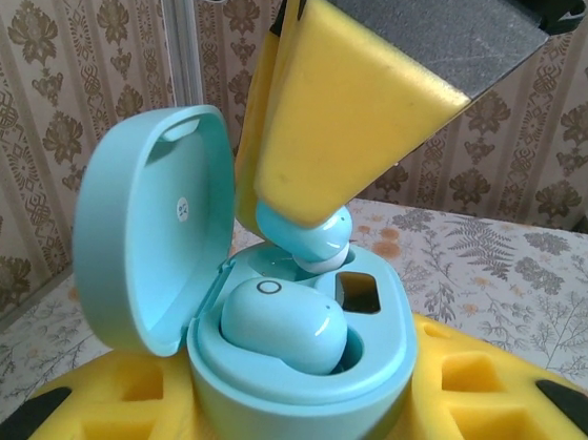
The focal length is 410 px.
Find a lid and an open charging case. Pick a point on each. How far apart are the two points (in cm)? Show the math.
Lid: at (154, 230), depth ≈ 8.1 cm
Open charging case: at (301, 394), depth ≈ 6.2 cm
Gap across the image ≈ 3.7 cm
Depth gap = 8.1 - 6.2 = 1.9 cm
Total distance = √(gap across the image² + depth gap²) = √(3.7² + 1.9²) = 4.2 cm
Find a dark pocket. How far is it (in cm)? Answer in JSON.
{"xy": [359, 293], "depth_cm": 8.7}
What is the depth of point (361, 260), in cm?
9.7
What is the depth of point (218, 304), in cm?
8.3
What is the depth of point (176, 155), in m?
0.090
